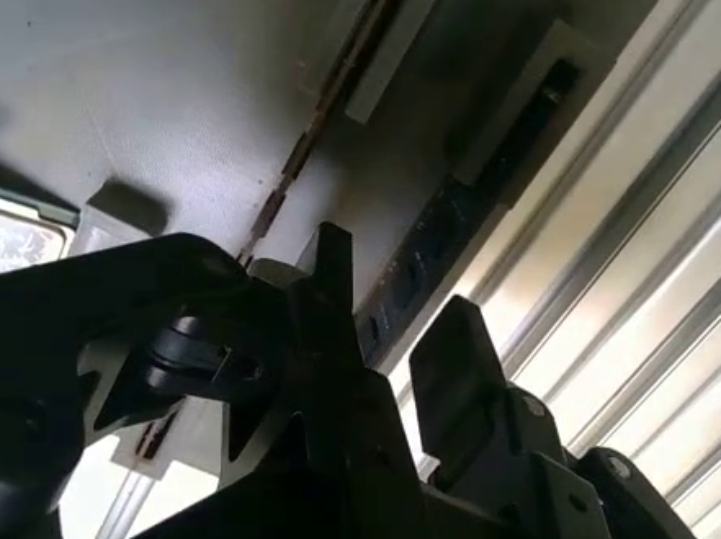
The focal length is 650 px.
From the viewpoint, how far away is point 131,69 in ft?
0.479

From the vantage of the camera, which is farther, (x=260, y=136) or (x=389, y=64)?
(x=260, y=136)

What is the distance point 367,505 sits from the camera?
0.070m

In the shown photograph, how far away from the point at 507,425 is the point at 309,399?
4.0 centimetres

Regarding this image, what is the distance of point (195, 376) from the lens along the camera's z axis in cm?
10.0

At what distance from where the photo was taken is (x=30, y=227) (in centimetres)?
15.6

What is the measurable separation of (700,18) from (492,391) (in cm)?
10.0

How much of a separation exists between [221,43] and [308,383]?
8.7cm

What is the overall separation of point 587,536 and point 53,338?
2.86 inches

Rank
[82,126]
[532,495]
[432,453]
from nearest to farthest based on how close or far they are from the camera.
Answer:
[532,495] → [432,453] → [82,126]

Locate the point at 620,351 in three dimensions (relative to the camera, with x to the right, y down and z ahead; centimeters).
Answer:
(7.6, 2.4, 18.8)

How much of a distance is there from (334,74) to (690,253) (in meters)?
0.108

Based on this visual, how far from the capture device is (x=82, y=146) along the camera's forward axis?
6.03 inches

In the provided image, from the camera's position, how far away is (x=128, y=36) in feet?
0.470

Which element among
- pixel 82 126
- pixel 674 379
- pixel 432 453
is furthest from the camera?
pixel 674 379

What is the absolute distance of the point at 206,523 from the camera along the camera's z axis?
69 mm

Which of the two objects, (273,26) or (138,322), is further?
(273,26)

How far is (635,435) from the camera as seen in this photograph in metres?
0.201

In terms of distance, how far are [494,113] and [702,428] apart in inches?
5.27

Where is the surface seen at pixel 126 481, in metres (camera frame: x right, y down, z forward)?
(-0.077, 0.070, 0.208)

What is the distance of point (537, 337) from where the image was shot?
7.29 inches

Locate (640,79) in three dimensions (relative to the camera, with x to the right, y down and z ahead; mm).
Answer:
(66, -45, 155)
